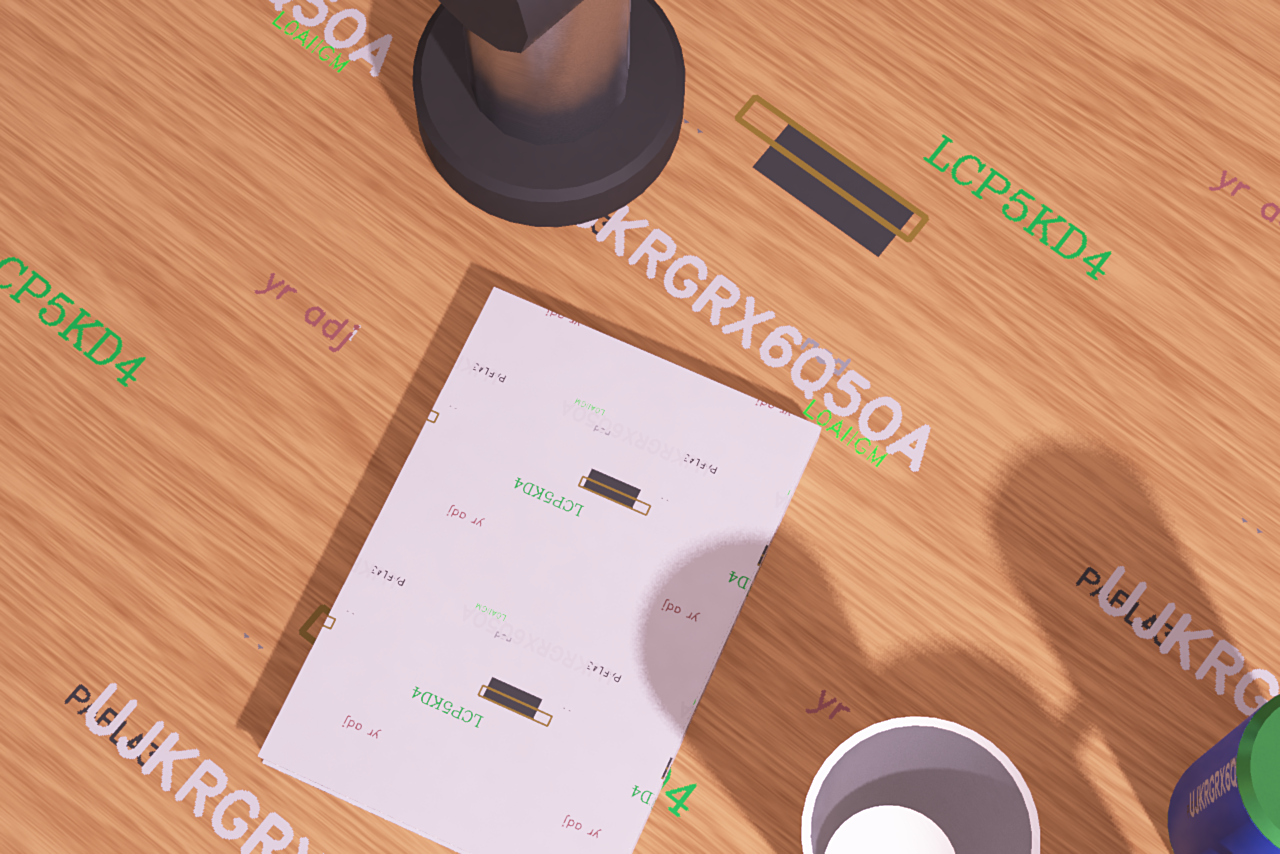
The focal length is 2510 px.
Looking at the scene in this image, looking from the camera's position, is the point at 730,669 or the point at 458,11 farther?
the point at 730,669

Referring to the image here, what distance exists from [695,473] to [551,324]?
0.291 ft

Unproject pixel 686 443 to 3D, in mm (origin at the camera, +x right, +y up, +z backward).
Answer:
(19, -7, -1037)

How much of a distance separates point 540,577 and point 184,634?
148 mm

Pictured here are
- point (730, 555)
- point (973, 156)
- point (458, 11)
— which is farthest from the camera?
point (973, 156)

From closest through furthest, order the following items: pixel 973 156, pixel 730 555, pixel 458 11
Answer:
pixel 458 11, pixel 730 555, pixel 973 156

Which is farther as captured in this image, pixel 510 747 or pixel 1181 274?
pixel 1181 274

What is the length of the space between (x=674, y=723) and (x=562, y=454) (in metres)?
0.121

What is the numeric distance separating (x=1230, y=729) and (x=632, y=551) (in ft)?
0.832

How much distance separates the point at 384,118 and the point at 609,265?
120 millimetres

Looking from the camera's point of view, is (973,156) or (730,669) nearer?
(730,669)

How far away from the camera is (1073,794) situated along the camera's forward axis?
100.9 centimetres

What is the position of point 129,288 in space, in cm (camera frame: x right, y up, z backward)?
(-21.8, 5.9, -107.1)

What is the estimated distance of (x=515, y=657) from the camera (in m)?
1.008

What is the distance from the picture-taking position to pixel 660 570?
1020mm

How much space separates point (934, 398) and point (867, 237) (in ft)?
0.256

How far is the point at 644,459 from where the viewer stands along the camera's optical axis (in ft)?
3.395

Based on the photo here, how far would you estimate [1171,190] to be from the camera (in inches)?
43.06

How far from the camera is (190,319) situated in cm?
106.7

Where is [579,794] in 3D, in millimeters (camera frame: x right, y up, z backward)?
(-24, -145, -991)

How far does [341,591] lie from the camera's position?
3.330 feet

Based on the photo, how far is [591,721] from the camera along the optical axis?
100.0 centimetres

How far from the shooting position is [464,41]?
40.64 inches
